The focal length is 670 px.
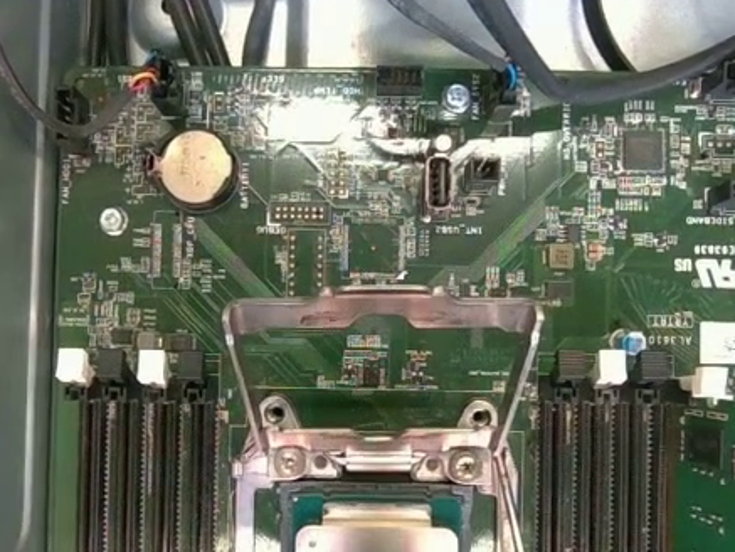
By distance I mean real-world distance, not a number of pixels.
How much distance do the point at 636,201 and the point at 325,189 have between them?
86 mm

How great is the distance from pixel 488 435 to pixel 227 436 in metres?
0.070

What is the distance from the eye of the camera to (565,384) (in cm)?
17.7

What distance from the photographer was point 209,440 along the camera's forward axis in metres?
0.175

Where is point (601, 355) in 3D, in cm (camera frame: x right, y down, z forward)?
(5.7, 2.0, 16.5)

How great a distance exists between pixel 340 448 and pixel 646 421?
8.1 cm

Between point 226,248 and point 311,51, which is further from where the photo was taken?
point 311,51

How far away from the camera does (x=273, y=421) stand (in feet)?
0.583

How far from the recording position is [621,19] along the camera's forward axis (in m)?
0.208

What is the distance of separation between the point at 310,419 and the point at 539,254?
7.7 centimetres

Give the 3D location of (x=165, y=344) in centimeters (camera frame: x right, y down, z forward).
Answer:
(-5.5, 1.9, 18.1)

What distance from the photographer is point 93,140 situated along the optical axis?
187 millimetres

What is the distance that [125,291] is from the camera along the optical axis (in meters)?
0.182

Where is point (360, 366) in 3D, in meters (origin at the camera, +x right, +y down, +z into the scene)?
(-0.002, 0.025, 0.181)

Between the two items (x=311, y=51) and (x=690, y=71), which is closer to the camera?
(x=690, y=71)

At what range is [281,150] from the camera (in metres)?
0.188

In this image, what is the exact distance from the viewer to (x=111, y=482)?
174mm

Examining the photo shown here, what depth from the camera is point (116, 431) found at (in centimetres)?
17.4

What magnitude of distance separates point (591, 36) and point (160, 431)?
16.6 centimetres

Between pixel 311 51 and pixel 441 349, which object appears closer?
pixel 441 349

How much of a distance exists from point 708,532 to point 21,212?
0.622 feet
